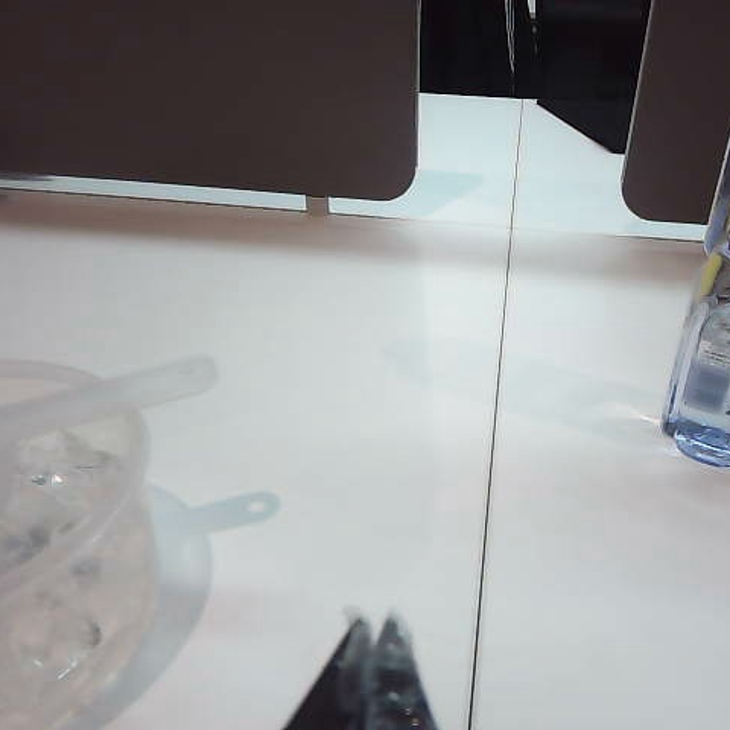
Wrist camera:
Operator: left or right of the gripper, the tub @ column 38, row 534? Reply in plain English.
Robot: To line up with the tub @ column 38, row 534, the gripper must shift left.
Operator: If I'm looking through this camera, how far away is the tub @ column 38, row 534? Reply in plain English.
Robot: Measured from the camera, the tub @ column 38, row 534 is 281mm away.
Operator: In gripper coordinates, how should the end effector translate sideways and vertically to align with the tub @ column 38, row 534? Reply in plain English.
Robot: To line the gripper up with the tub @ column 38, row 534 in its own frame, it should move 157mm left and 124mm down.
